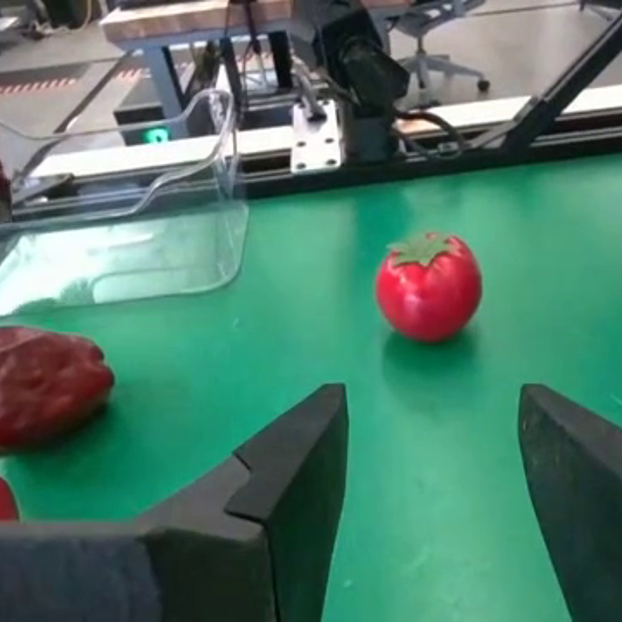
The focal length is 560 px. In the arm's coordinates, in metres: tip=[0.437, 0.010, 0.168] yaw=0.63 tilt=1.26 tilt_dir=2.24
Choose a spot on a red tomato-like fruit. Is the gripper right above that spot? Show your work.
Red tomato-like fruit: pixel (427, 284)
Going straight down, the gripper lands: below the image
Offset right in the image ≈ -0.001 m
Offset up in the image ≈ 0.201 m
Image right, in the arm's axes = (cos(yaw), sin(yaw)) = (cos(0.63), sin(0.63)) = (0.808, 0.589)
Image up, in the arm's axes = (-sin(yaw), cos(yaw)) = (-0.589, 0.808)
Move = offset right · image right + offset up · image up = -0.001 · (0.808, 0.589) + 0.201 · (-0.589, 0.808) = (-0.119, 0.162) m
Target = tip + move = (0.437, 0.010) + (-0.119, 0.162) = (0.318, 0.172) m
Length of the move = √((-0.119)² + 0.162²) = 0.201 m
Lined up (within 0.02 m)? 0.201 ≥ 0.02, so no
